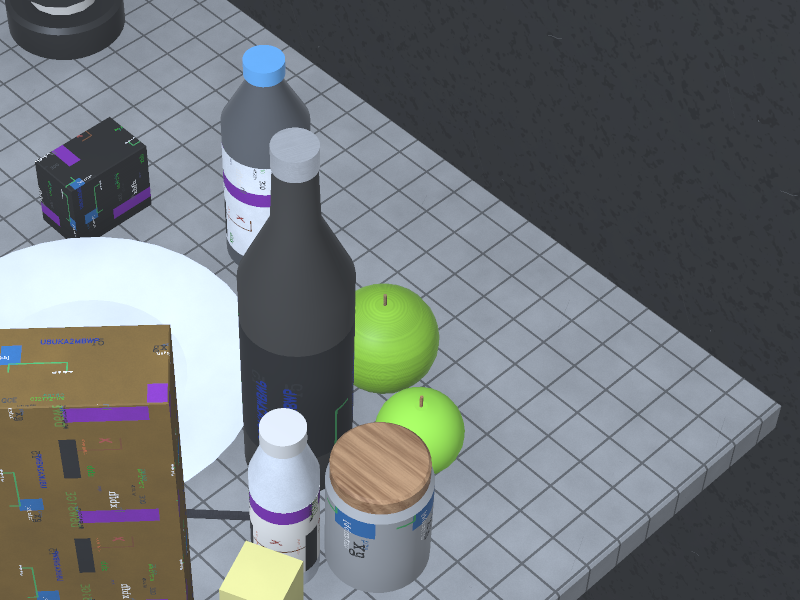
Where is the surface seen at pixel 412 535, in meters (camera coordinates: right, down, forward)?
(0.008, 0.152, 1.284)

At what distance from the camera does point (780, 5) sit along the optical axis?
1.429m

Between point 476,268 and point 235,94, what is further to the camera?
point 476,268

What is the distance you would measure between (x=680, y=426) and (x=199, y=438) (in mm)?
345

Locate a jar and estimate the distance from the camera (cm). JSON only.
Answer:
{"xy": [379, 507], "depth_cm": 125.3}

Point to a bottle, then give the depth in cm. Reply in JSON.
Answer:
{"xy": [297, 307], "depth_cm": 123.6}

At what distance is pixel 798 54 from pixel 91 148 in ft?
1.743

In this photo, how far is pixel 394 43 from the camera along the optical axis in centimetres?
182.1

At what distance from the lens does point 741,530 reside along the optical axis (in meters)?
1.822

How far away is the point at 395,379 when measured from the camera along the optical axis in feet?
4.596

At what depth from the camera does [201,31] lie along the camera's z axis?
169.7 cm

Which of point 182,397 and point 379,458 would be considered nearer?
point 379,458

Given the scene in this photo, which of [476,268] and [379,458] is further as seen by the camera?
[476,268]

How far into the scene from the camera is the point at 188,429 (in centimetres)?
140.1

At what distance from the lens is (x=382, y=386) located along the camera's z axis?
1.406m

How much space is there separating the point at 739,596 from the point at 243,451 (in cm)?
66.9

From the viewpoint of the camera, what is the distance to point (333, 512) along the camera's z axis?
127.9 cm

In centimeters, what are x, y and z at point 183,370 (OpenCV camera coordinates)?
(-15.7, 5.1, 144.4)

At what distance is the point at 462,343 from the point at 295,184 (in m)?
0.327
